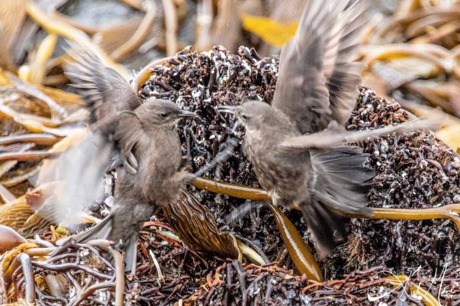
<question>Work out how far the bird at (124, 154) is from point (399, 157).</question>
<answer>The real-world distance between the bird at (124, 154) and point (399, 157) is approximately 23.3 cm.</answer>
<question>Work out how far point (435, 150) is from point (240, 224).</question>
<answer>The real-world distance between point (435, 150) and point (240, 224) is approximately 18.1 cm.</answer>
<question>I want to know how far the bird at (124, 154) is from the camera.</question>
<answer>In camera coordinates, the bird at (124, 154) has a depth of 87.1 cm.</answer>
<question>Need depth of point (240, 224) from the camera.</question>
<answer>Point (240, 224) lies at roughly 89.6 cm from the camera.</answer>
